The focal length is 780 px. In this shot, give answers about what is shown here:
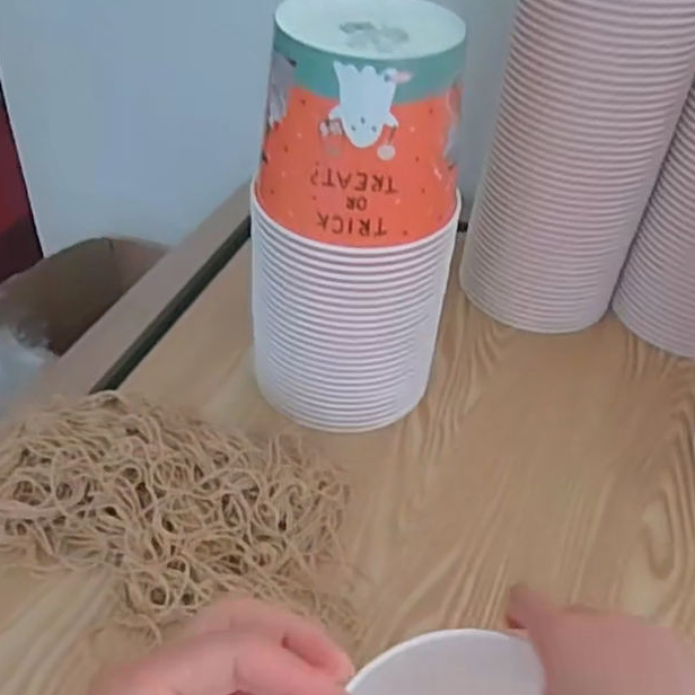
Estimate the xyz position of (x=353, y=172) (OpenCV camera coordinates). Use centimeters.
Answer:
(0.4, -11.8, 52.2)

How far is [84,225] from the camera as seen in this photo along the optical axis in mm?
1279

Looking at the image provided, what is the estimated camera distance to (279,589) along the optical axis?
0.550 meters

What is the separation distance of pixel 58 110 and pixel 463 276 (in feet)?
2.347

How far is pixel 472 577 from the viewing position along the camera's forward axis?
0.583m

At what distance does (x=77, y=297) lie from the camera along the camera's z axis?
3.915 ft

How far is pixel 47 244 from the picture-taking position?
1292 mm

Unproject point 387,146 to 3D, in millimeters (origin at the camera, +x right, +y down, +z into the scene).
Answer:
(26, -133, 513)

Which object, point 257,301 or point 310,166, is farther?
point 257,301

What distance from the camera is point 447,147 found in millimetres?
541

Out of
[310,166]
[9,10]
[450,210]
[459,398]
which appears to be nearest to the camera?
[310,166]

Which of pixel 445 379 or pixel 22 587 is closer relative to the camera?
pixel 22 587

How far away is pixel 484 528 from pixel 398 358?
15.7 centimetres

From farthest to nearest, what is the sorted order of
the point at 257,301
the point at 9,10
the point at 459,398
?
the point at 9,10 → the point at 459,398 → the point at 257,301

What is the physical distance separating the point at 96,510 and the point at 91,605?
0.215 feet

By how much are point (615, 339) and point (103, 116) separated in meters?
0.853

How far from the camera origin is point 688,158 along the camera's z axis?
2.329 feet

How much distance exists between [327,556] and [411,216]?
10.11 inches

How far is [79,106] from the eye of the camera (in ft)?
3.924

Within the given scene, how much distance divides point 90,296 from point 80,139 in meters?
0.247

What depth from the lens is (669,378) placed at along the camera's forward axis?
2.479 ft

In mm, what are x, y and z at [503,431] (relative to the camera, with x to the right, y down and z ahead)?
(140, 76, 694)
